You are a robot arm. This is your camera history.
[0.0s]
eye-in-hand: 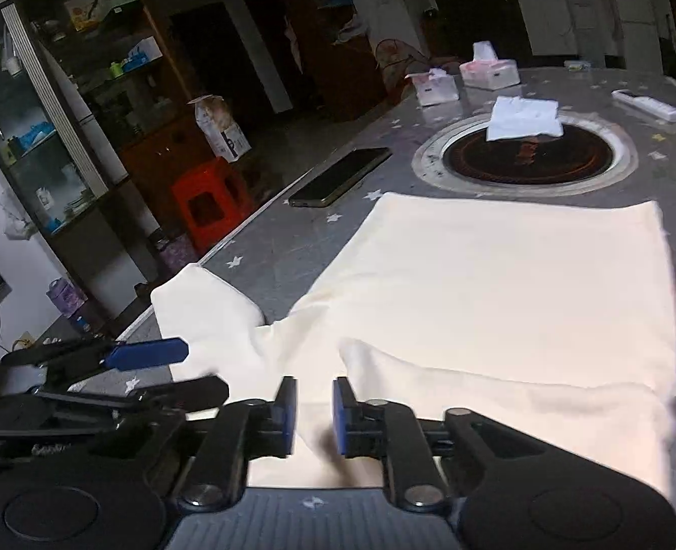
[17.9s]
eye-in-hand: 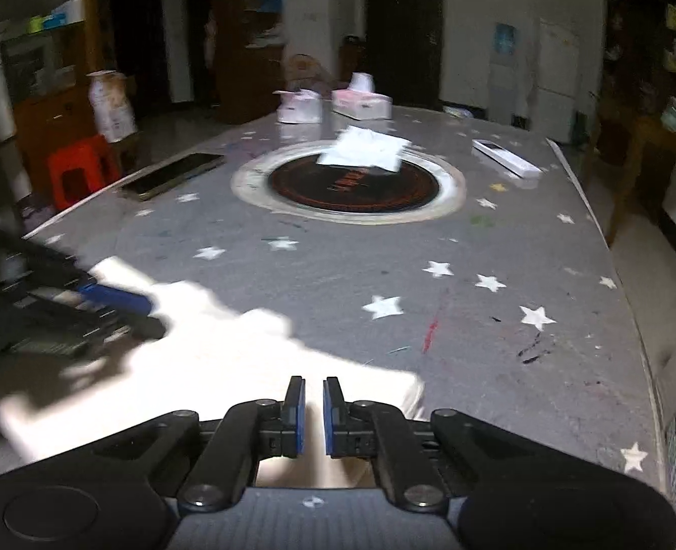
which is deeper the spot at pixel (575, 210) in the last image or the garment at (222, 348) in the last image the spot at pixel (575, 210) in the last image
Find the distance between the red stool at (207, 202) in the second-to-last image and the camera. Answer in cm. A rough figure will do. 190 centimetres
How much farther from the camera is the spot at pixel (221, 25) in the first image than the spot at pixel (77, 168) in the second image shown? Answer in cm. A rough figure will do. 243 centimetres
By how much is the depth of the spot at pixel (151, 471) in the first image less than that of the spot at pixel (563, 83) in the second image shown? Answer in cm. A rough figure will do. 317 centimetres
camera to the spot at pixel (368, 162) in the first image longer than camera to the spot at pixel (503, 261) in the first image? yep
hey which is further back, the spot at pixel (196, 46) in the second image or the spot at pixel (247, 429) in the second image the spot at pixel (196, 46) in the second image
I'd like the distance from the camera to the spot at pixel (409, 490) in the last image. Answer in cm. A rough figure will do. 6 centimetres
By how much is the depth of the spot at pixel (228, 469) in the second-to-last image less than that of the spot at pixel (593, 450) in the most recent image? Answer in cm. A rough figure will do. 11 centimetres
